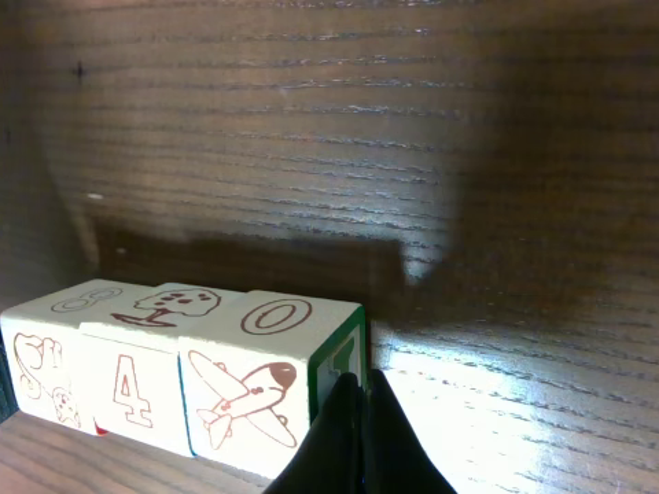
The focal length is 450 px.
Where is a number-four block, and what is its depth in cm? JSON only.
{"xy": [117, 343], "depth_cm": 9.6}
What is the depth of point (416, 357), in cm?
10.9
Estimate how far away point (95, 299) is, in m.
0.114
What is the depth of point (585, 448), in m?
0.100
